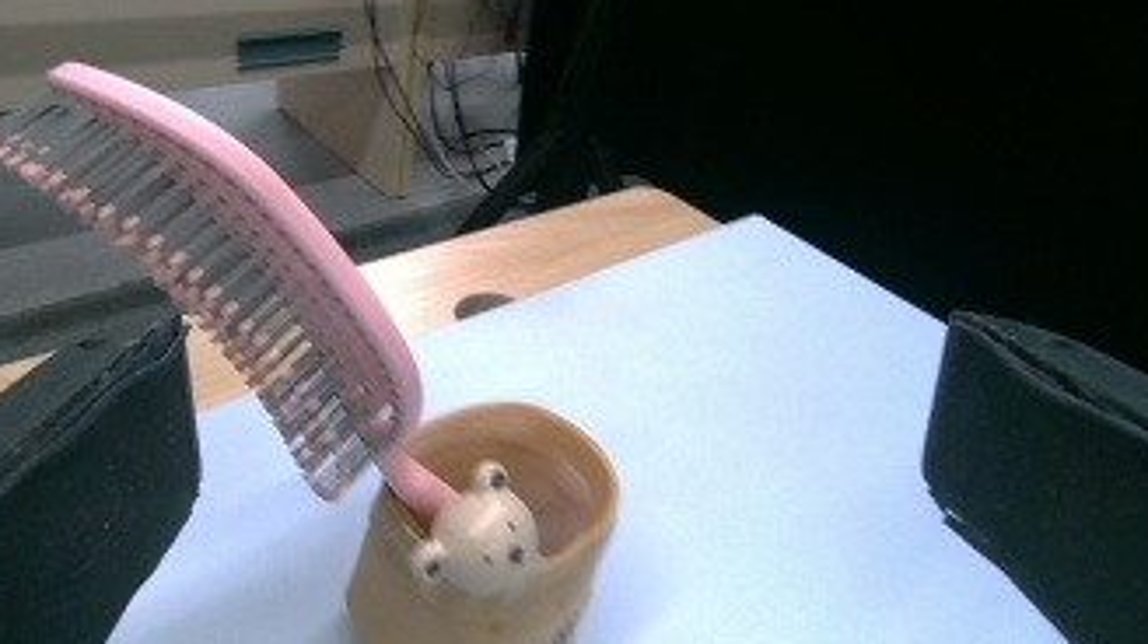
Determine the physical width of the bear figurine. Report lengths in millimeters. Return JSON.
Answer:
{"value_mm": 27}
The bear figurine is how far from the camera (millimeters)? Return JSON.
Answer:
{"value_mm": 193}
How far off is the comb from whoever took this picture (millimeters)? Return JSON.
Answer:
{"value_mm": 150}
